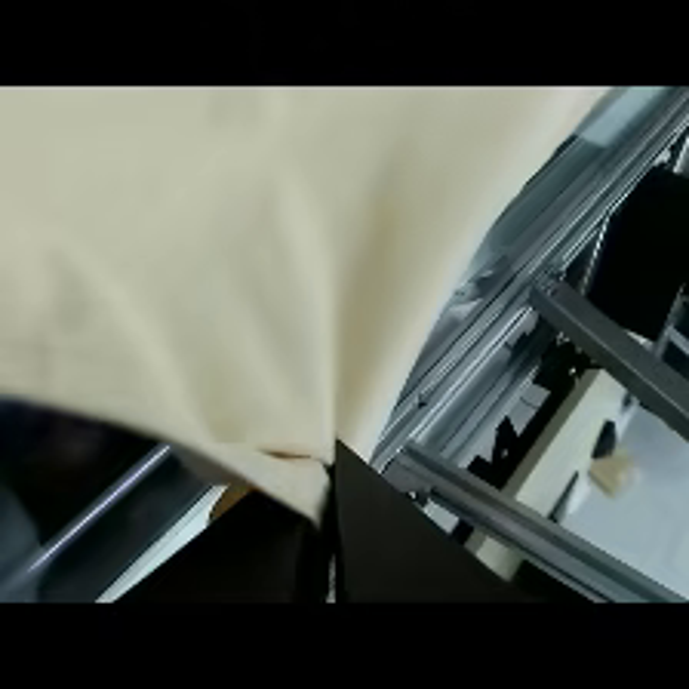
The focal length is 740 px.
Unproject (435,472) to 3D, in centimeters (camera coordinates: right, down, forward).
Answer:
(6.9, 7.0, 44.4)

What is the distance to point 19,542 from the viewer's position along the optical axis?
243 mm

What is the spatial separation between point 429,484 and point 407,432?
3.6 centimetres

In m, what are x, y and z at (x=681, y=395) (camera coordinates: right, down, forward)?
(0.226, 0.024, 0.464)

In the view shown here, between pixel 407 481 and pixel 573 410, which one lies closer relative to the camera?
pixel 407 481

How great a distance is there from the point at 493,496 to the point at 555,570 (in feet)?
0.171

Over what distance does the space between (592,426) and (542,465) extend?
31.7 centimetres

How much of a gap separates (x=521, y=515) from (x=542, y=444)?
14.82 inches

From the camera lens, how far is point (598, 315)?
0.524 metres

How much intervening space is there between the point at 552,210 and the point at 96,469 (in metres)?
0.409

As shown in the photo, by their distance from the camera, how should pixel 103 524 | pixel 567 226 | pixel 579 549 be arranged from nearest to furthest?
1. pixel 103 524
2. pixel 579 549
3. pixel 567 226

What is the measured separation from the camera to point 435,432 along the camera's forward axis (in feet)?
1.630

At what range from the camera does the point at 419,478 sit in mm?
444

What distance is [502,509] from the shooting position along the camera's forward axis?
425mm

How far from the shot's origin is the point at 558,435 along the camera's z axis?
0.809 m

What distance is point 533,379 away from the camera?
2.287 ft

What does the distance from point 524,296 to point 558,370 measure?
0.756 ft

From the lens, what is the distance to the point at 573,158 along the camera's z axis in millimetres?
521

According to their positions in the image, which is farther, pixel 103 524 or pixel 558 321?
pixel 558 321

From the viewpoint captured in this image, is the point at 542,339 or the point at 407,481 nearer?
the point at 407,481

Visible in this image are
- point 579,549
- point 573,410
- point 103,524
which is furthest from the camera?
point 573,410

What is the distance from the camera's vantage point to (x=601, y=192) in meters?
0.603

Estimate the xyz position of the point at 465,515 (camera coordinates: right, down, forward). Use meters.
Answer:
(0.085, 0.093, 0.432)
